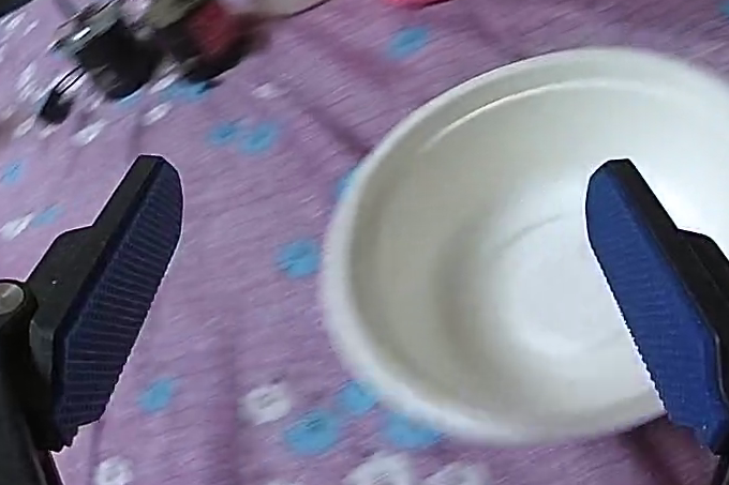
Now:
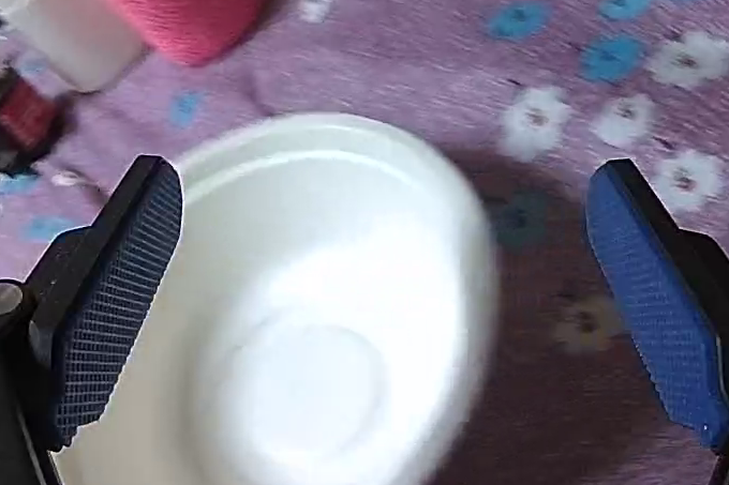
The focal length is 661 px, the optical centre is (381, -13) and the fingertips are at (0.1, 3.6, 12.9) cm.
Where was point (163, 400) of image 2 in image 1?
[436, 275]
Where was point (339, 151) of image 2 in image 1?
[638, 80]
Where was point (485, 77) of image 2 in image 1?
[722, 46]
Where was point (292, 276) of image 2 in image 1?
[559, 189]
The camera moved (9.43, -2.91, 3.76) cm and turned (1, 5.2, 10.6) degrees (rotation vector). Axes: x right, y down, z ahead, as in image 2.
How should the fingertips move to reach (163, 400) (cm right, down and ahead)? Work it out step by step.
Same point in image 1: (436, 275)
Lens distortion: too large to triangulate
Depth by eye ≈ 18.7 cm
Right of the camera ≈ -7.6 cm
Down from the camera ≈ 14.3 cm
Offset = (right, down, depth) − fingertips = (-7.6, 14.3, 18.7) − (0.1, 3.6, 12.9) = (-7.7, 10.7, 5.8) cm
Between the fingers? no
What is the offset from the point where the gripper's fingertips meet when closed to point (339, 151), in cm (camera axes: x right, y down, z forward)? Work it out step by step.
Same point in image 1: (638, 80)
Lens distortion: too large to triangulate
Depth by eye ≈ 20.5 cm
Right of the camera = (x − centre x) × depth ÷ focal length = (339 − 381) × 20.5 ÷ 661 = -1.3 cm
Down from the camera = (y − centre y) × depth ÷ focal length = (151 − (-13)) × 20.5 ÷ 661 = 5.1 cm
Offset = (right, down, depth) − fingertips = (-1.3, 5.1, 20.5) − (0.1, 3.6, 12.9) = (-1.4, 1.5, 7.6) cm
Between the fingers? no
